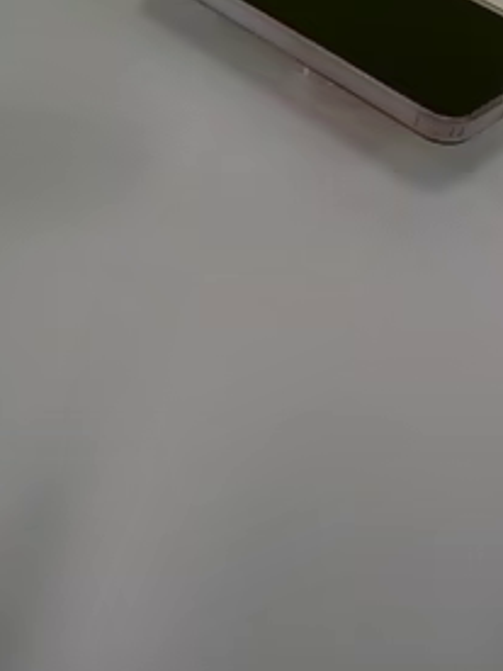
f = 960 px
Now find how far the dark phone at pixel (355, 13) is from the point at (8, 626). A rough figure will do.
23 cm

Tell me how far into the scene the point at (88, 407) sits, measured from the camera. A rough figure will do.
26 cm

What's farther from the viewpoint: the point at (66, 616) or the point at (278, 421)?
the point at (278, 421)

